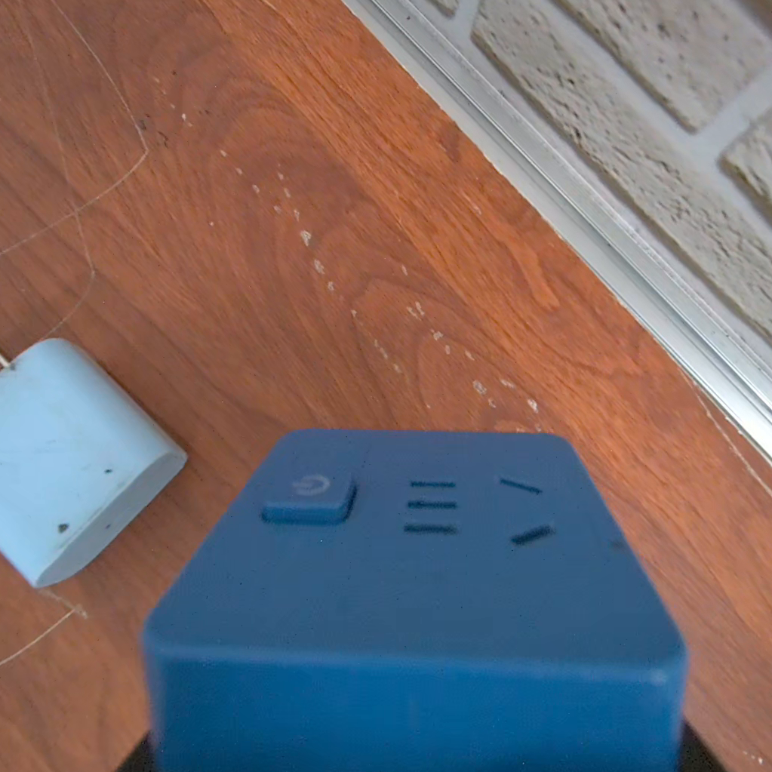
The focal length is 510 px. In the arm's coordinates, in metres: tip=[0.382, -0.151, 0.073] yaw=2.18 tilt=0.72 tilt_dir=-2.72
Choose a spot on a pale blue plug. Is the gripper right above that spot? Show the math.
Pale blue plug: pixel (48, 459)
Going straight down, the gripper lands at: (388, 603)
Gap right in the image ≈ -0.090 m
Gap up in the image ≈ 0.037 m
Image right, in the arm's axes = (cos(yaw), sin(yaw)) = (cos(2.18), sin(2.18)) = (-0.572, 0.820)
Image up, in the arm's axes = (-sin(yaw), cos(yaw)) = (-0.820, -0.572)
Move = gap right × image right + gap up × image up = -0.090 × (-0.572, 0.820) + 0.037 × (-0.820, -0.572) = (0.021, -0.095) m
Goal = tip + move = (0.382, -0.151) + (0.021, -0.095) = (0.403, -0.246) m
Length of the move = √(0.021² + (-0.095)²) = 0.097 m
Lined up (within 0.02 m)? 0.097 ≥ 0.02, so no
